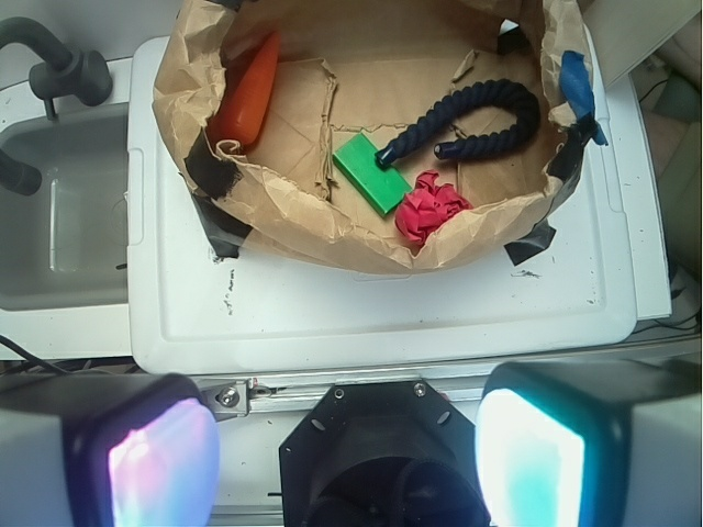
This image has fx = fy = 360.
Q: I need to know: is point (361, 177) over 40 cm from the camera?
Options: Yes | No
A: No
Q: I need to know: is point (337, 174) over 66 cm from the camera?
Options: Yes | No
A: No
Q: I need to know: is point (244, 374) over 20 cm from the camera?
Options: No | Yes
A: Yes
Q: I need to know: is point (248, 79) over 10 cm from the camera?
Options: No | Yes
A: Yes
